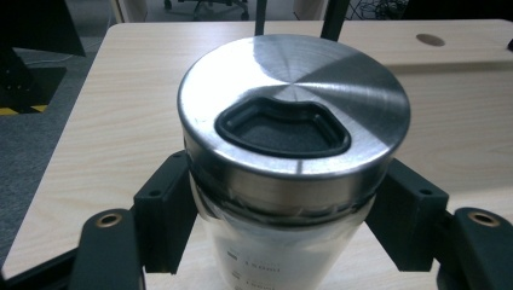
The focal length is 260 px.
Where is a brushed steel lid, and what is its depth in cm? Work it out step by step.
Pixel: (294, 105)
Opposite edges: (183, 126), (408, 126)
Size in the image = 408 - 183 = 225 px
Actual size ≈ 5.6 cm
Depth = focal length × actual size / size in the image = 260 × 5.6 / 225 = 6.5 cm
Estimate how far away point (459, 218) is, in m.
0.06
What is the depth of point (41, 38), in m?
1.10
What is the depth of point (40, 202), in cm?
24.4
